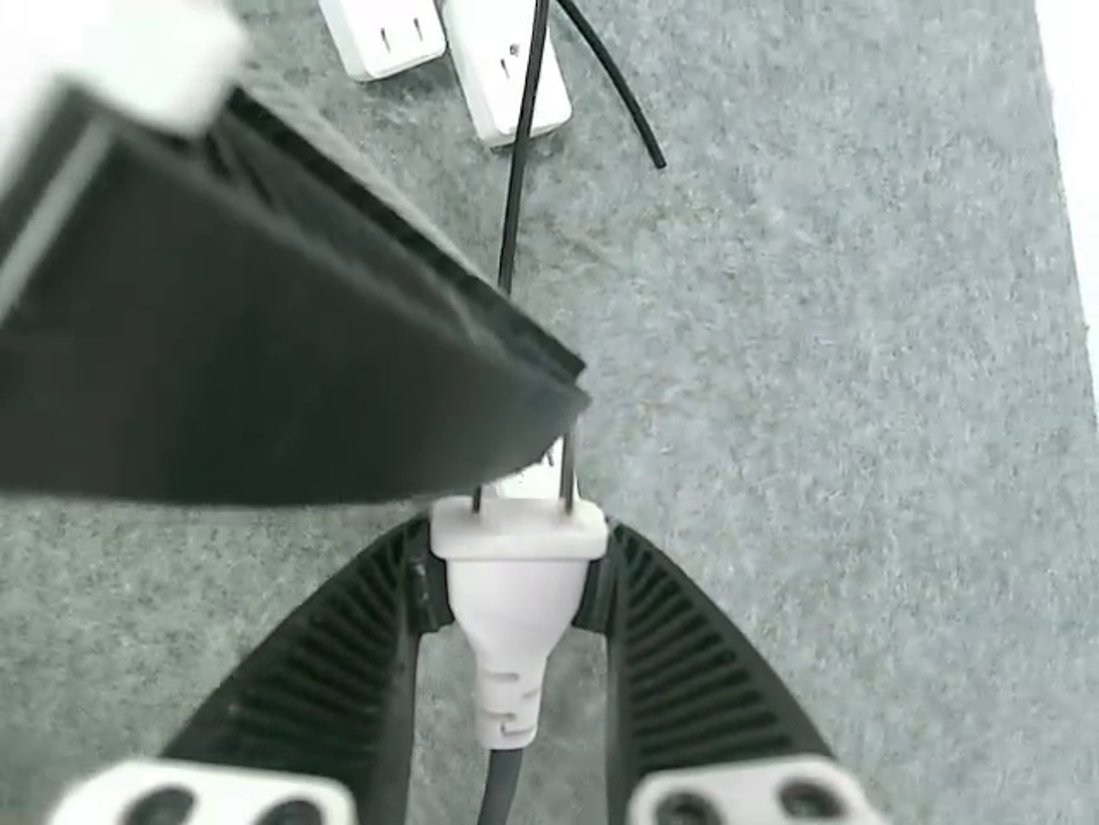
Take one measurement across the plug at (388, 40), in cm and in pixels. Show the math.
Actual size ≈ 3.7 cm
Edge pixels: (333, 40), (445, 40)
Size in pixels = 445 − 333 = 112 px
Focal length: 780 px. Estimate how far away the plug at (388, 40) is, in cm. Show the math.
Depth = focal length × actual size ÷ size in pixels = 780 × 3.7 ÷ 112 = 25.8 cm
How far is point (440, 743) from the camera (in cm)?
26.7
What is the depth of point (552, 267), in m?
0.294
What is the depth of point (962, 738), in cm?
36.7
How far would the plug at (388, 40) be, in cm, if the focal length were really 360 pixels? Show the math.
Depth = focal length × actual size ÷ size in pixels = 360 × 3.7 ÷ 112 = 11.9 cm
